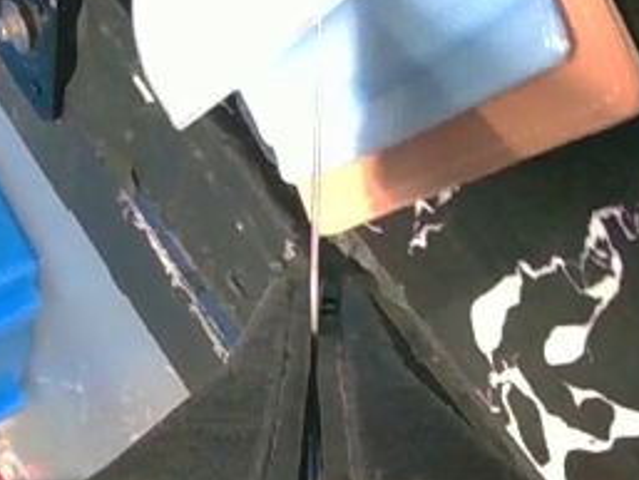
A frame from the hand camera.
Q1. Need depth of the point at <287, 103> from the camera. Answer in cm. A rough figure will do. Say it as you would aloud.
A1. Twenty-three centimetres.

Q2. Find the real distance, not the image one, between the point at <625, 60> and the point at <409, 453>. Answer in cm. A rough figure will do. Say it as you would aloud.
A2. Nine centimetres.

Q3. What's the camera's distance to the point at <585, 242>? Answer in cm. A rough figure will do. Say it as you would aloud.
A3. Nineteen centimetres.

